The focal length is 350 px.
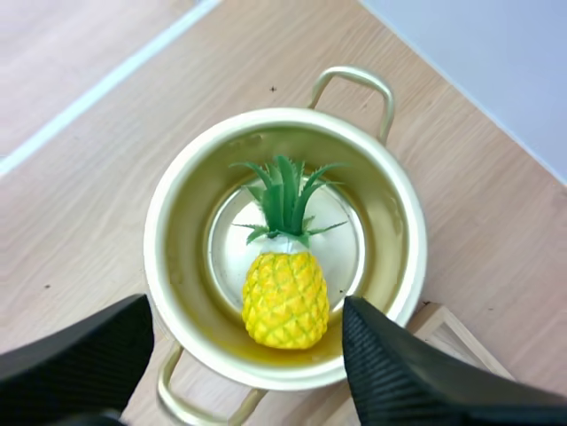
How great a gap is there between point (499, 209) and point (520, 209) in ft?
0.056

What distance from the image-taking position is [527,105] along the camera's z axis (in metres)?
0.272

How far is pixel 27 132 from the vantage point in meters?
0.294

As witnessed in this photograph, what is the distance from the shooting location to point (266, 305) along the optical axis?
0.689ft

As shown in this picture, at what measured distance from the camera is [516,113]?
277 millimetres

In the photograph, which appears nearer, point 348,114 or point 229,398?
point 229,398

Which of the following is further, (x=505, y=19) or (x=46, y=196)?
(x=46, y=196)

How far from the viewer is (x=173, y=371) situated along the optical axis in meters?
0.254

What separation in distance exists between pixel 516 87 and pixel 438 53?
0.067m

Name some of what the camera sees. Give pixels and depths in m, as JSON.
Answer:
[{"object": "yellow pineapple", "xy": [283, 297], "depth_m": 0.208}, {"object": "open gold pot", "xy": [178, 223], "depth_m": 0.223}]

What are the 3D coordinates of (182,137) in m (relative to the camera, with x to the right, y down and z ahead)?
(-0.087, -0.066, 0.291)

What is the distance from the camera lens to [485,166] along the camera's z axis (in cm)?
28.0

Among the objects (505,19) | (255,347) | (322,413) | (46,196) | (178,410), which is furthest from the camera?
(46,196)

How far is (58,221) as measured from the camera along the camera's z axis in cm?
27.9

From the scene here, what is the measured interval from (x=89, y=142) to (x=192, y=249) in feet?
0.465

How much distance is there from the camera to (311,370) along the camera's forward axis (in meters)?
0.186

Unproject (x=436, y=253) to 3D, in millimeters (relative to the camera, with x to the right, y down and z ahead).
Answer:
(117, 29, 268)

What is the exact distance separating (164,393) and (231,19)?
302 mm
